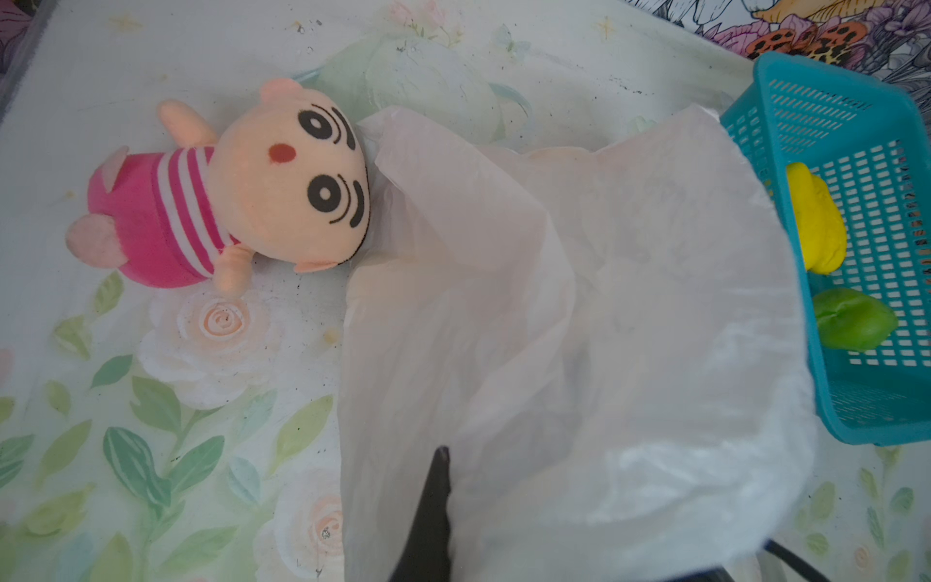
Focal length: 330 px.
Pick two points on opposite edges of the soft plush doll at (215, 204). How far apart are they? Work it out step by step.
Actual size ≈ 13.0 cm
Edge pixels: (198, 115), (234, 296)
Size in pixels = sqrt((234 - 198)^2 + (296 - 115)^2) = 185 px
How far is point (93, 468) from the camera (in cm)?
23.0
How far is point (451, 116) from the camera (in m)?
0.349
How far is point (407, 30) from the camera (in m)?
0.352
